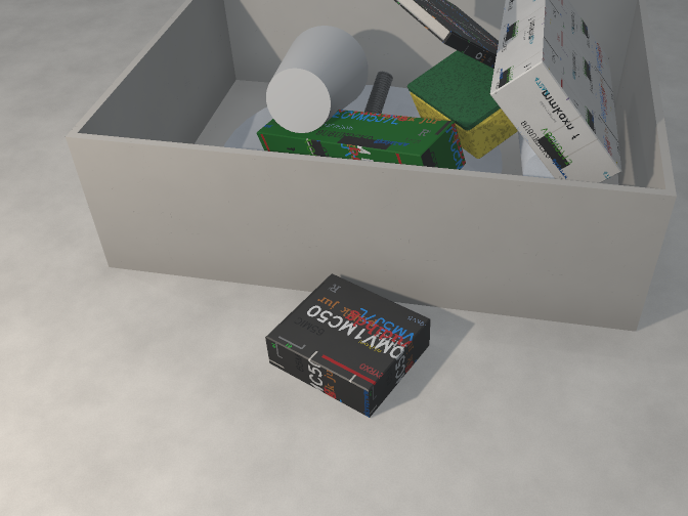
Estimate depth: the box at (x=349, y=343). 50.8 cm
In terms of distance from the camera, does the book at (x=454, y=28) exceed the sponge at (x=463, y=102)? no
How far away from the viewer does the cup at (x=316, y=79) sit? 60.9 cm
